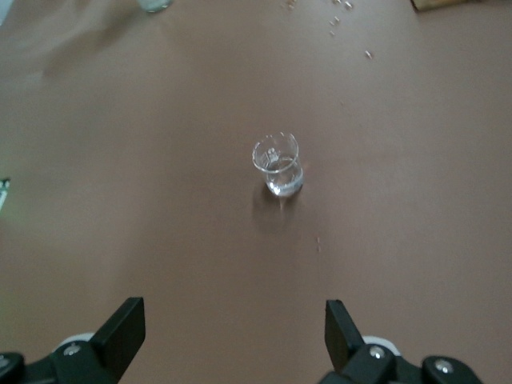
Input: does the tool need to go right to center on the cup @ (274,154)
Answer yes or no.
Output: Yes.
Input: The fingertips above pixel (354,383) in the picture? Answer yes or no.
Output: Yes.
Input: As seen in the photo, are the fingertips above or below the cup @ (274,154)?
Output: Below.
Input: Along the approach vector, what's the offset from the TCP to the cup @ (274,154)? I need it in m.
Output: 0.235 metres.
